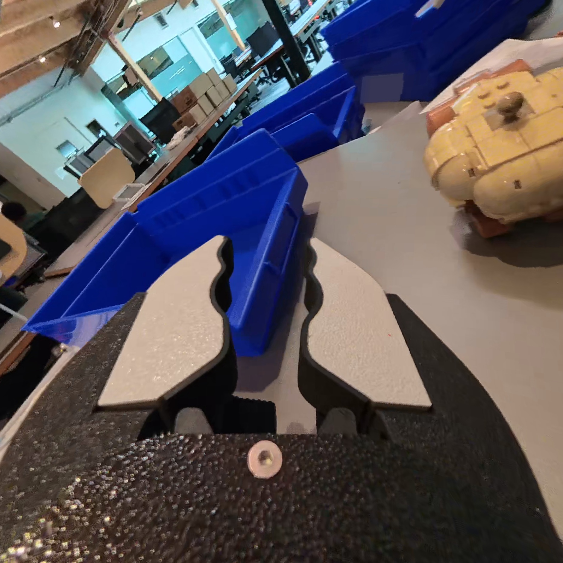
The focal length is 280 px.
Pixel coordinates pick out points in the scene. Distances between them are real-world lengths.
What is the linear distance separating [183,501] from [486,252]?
0.681ft

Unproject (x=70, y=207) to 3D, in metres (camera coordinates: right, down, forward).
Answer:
(-1.583, -0.564, 2.022)

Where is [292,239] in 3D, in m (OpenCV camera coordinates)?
(0.009, -0.043, 0.269)

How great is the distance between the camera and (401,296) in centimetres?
19.8

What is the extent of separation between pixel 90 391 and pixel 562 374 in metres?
0.180

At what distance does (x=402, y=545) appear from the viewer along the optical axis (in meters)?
0.043

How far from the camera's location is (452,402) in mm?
65

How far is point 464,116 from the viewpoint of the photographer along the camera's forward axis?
15.7 centimetres

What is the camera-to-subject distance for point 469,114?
0.510ft

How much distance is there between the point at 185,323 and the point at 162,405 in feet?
0.078

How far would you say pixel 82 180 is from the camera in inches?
59.48

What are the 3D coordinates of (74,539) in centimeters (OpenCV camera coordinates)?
(-2.9, 3.6, 4.1)

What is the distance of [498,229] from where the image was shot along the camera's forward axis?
178mm

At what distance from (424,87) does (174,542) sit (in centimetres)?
61.3

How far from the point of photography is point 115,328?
0.077m

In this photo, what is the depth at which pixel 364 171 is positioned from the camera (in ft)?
1.044

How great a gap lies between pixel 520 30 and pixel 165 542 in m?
0.722

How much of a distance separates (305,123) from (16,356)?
154.0 centimetres
